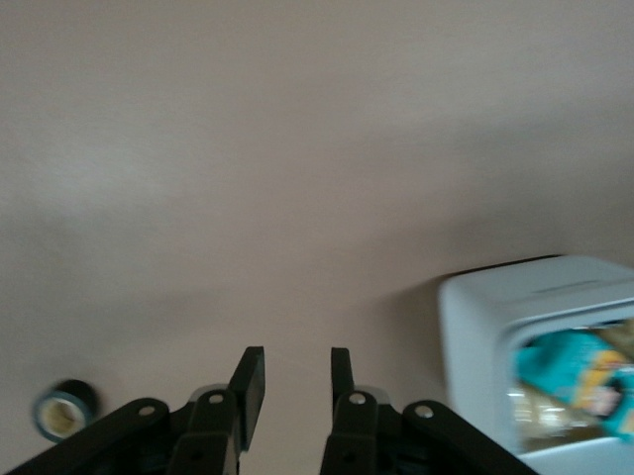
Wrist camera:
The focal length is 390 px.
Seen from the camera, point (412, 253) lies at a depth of 337 millimeters.
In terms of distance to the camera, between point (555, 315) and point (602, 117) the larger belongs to point (602, 117).
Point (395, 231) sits 332 millimeters from the camera.
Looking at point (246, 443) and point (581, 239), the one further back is point (581, 239).
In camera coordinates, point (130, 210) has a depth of 315 millimeters.
